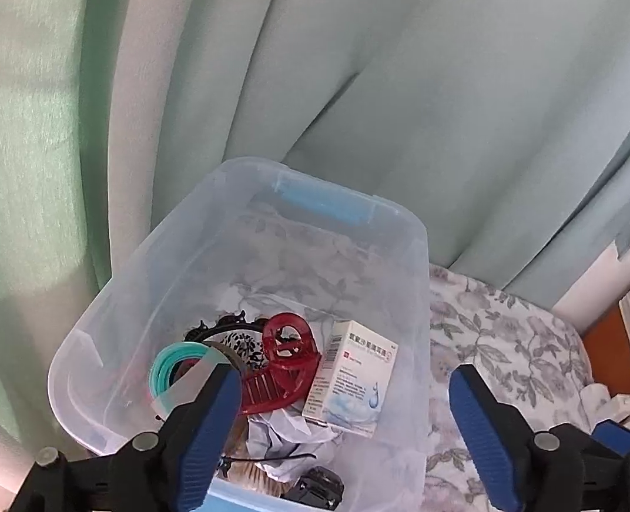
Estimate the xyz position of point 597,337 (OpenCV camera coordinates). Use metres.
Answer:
(0.510, 0.141, 0.496)

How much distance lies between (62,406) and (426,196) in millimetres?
462

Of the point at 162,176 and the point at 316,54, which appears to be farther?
the point at 316,54

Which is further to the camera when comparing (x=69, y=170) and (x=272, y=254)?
(x=272, y=254)

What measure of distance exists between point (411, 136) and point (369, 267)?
0.206 metres

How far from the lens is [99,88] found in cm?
22.6

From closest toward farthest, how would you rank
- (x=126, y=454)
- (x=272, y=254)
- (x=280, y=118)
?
(x=126, y=454)
(x=280, y=118)
(x=272, y=254)

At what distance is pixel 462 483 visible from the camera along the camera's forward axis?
0.983 ft

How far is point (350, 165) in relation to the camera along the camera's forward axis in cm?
46.9

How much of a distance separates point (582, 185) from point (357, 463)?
431mm

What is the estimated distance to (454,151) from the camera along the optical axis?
41.1 cm

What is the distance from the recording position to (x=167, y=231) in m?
0.251

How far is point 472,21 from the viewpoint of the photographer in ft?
0.962

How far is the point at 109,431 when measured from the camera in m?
0.138

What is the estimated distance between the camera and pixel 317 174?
495mm

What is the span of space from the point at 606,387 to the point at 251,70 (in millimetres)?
676

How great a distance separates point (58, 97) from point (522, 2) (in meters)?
0.440

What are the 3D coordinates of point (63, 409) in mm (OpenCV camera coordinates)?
(-128, 73, 136)

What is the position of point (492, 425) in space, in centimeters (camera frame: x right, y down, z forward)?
(4.4, 4.3, 7.6)

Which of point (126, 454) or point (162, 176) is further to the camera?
point (162, 176)

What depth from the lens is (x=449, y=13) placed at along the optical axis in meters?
0.293

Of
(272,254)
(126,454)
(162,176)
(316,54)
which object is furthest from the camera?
(272,254)

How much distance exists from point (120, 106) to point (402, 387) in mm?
282
